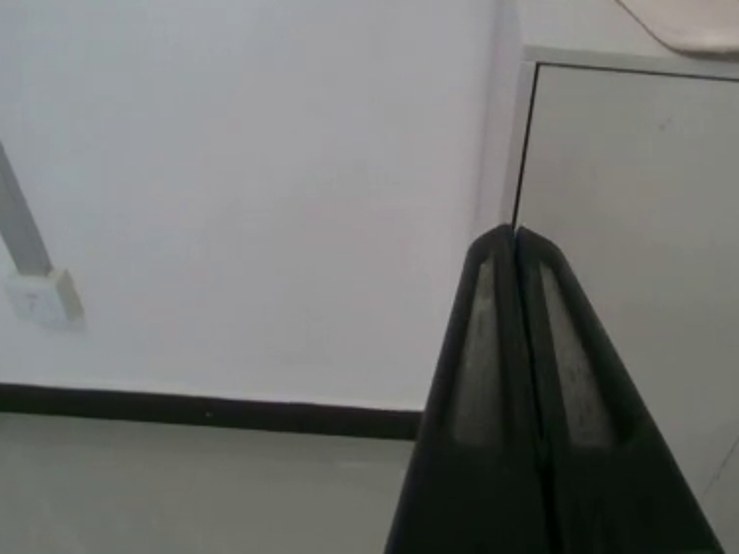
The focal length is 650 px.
Check whether the point at x=736, y=121 lies at a greater depth than the point at x=680, y=280. Yes or no? -> No.
Is the point at x=105, y=495 more remote from the camera than the point at x=198, y=196? Yes or no? -> Yes.
Is the point at x=383, y=79 less than 40 cm from the camera? Yes or no? -> No.
